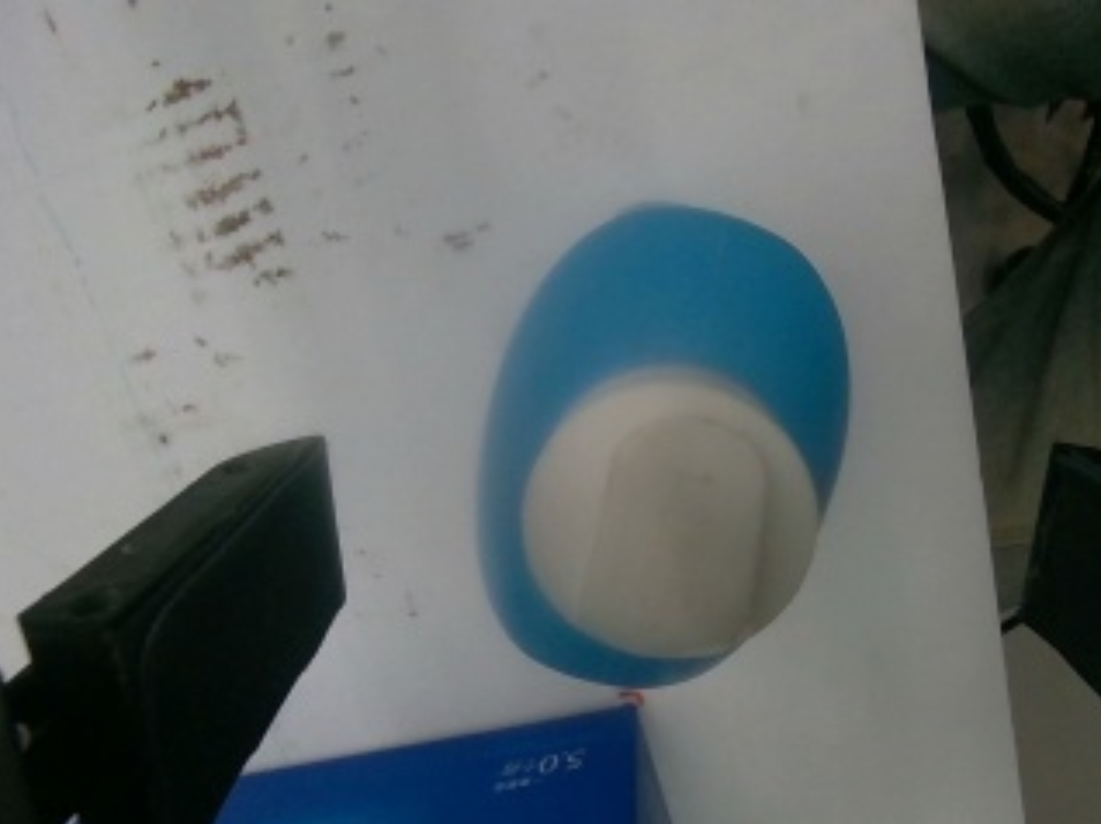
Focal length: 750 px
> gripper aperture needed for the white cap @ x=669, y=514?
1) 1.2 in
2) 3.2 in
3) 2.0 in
1
